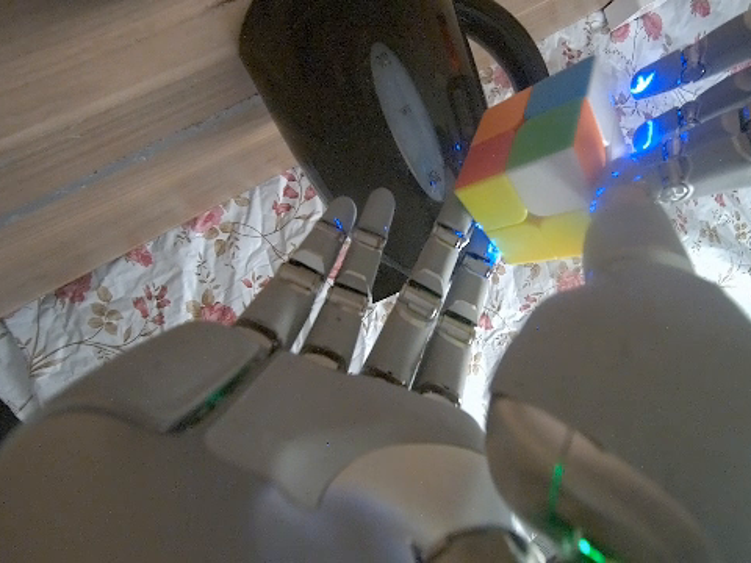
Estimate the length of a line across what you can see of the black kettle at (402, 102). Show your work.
Actual size ≈ 20.1 cm
Endpoints: (299, 161), (526, 32)
Size in the image = sqrt((526 - 299)^2 + (161 - 32)^2) = 261 px
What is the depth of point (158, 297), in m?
0.536
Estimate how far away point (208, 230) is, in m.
0.544
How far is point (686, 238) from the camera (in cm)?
70.9
